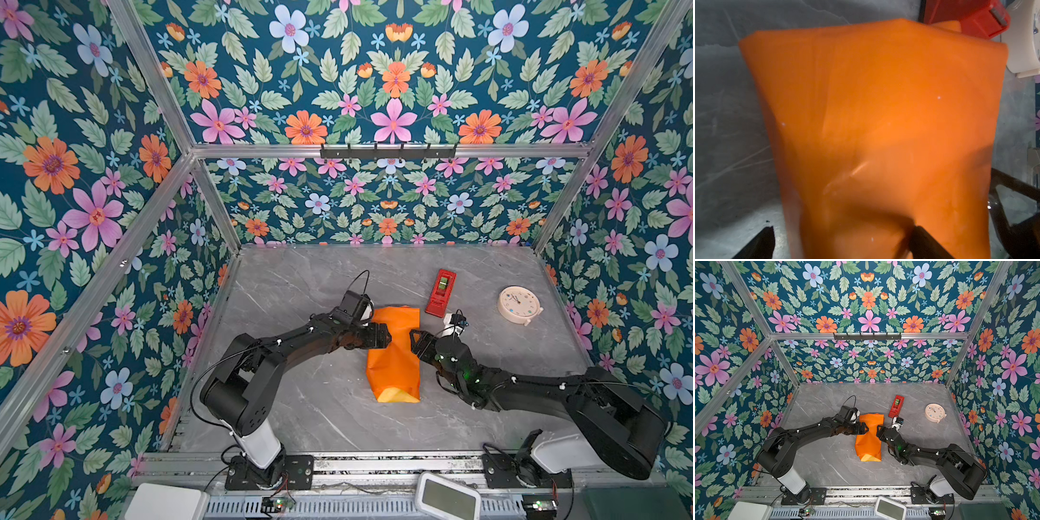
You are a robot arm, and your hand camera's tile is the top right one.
To face the paper at pixel column 871, row 111 head-on, the arm should shift in its camera frame up.
Aiming the tool tip at the clock at pixel column 1029, row 37 without moving forward requires 12.6 inches to the right and 4.6 inches up.
To reach the paper at pixel column 871, row 111, the hand has to go right.
Moving straight along its axis, the tool tip reaches the level of the clock at pixel column 1029, row 37 after 10.1 inches.
Relative to the camera, the paper at pixel column 871, row 111 sits at a depth of 2.6 inches.
